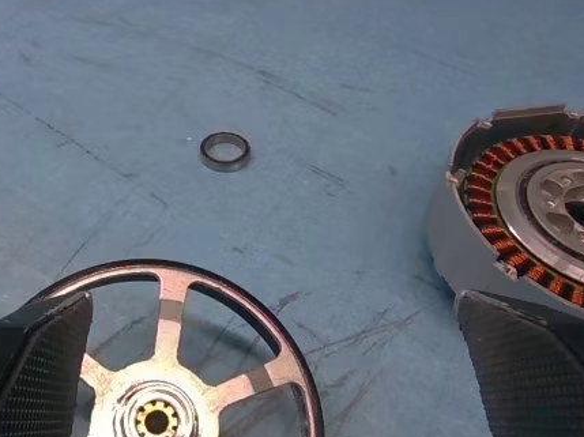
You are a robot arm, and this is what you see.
toward the small washer near [223, 138], the camera-relative depth direction for the central hub near [157, 421]: farther
Sliding the central hub near [157, 421] over to the small washer near [223, 138] would move it in the image in this vertical direction: up.
